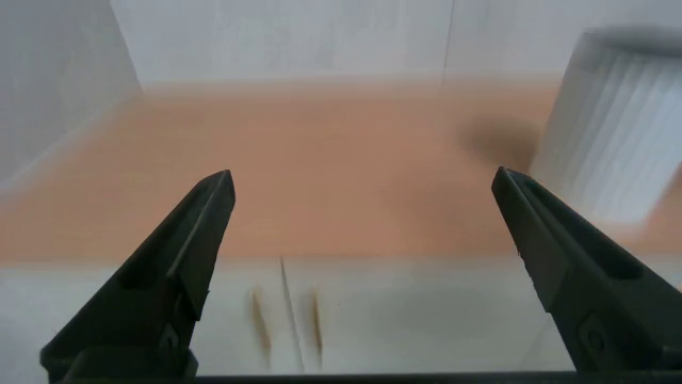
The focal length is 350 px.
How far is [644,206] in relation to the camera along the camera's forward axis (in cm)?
42.3

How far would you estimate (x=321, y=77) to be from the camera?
903 millimetres

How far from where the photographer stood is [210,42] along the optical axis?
84.5cm

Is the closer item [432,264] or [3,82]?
[432,264]

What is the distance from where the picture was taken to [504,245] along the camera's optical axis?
0.420 metres

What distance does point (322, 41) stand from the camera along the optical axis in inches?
33.30

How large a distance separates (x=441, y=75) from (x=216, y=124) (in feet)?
1.901

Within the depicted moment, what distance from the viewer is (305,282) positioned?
0.459m

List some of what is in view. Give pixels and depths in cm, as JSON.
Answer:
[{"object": "holder", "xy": [617, 117], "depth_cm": 37.4}]

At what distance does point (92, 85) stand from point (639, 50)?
937 millimetres

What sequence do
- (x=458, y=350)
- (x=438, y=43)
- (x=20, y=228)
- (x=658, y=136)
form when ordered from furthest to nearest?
(x=438, y=43), (x=458, y=350), (x=20, y=228), (x=658, y=136)

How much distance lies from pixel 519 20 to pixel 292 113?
59.2 centimetres

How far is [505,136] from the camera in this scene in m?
0.645

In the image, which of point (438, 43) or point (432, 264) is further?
point (438, 43)

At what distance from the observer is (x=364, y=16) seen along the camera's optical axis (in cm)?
81.3

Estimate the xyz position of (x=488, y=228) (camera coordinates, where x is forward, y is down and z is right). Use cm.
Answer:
(44.5, 4.2, 19.2)

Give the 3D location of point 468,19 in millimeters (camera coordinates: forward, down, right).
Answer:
(819, -421, 307)

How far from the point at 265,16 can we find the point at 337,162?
46.5cm
